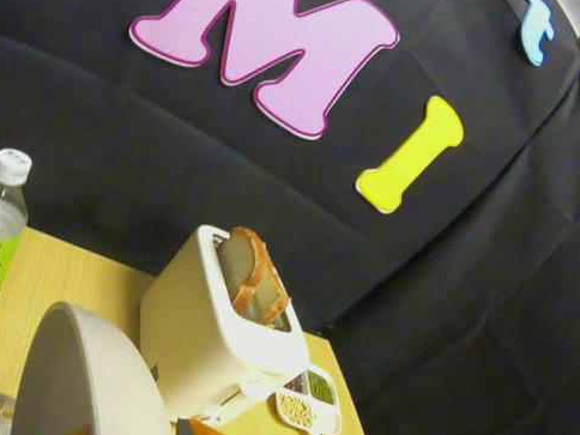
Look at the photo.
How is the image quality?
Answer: The image is slightly soft and grainy, but well lit enough to make out the main objects.
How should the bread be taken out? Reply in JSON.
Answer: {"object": "bread slice", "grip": "gently pinch the exposed top edge", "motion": "lift straight out along the slot", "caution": "avoid squeezing hard or hitting the toaster"}
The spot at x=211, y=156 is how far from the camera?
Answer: 57.6 centimetres.
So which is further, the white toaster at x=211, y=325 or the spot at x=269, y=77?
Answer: The spot at x=269, y=77.
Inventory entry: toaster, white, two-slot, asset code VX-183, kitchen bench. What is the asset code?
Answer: VX-183
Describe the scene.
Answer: A tilted view shows a light wooden table with a white toaster holding bread, a divided dish of small items and a bottle at the left edge. Behind it hangs a black cloth decorated with colourful letters, including a pink M and a yellow I.
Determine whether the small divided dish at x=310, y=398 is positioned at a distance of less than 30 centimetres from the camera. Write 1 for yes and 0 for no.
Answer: 0
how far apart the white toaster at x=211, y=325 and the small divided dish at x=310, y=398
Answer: 31.7 centimetres.
